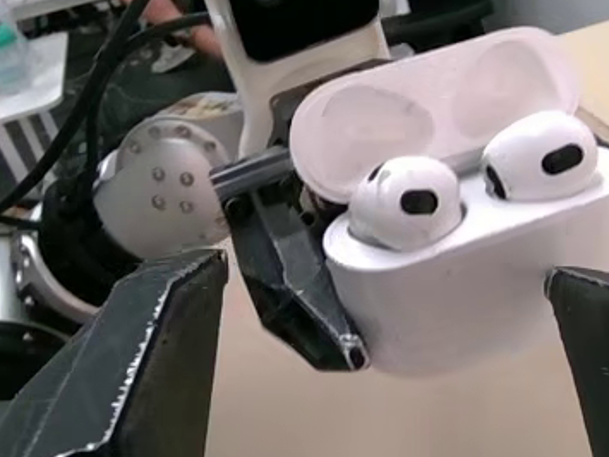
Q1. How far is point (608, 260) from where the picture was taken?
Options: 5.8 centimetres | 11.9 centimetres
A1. 11.9 centimetres

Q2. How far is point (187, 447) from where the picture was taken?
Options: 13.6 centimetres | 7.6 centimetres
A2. 7.6 centimetres

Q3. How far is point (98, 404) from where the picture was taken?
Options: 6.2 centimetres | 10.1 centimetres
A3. 6.2 centimetres

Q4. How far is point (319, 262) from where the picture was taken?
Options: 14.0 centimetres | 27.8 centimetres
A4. 14.0 centimetres

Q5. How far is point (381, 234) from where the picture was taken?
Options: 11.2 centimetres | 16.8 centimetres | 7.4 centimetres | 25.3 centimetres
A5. 11.2 centimetres

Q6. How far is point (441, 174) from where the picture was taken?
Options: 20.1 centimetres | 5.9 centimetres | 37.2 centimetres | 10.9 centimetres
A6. 10.9 centimetres

